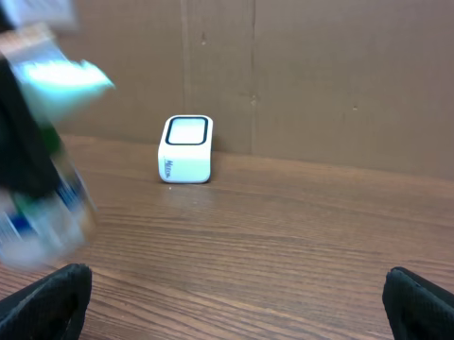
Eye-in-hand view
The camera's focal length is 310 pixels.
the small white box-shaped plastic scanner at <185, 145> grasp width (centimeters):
8.7
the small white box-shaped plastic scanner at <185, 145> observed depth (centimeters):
52.5
